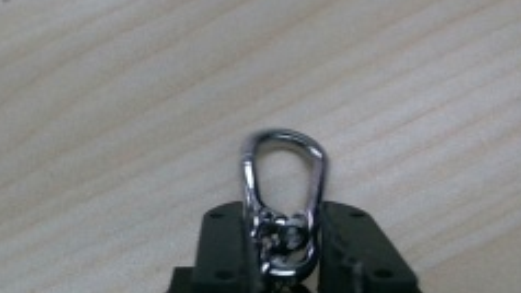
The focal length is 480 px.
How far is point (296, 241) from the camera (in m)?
0.102
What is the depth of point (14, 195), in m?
0.131
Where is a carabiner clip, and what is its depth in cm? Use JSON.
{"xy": [285, 235], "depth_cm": 10.2}
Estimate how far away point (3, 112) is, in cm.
13.7
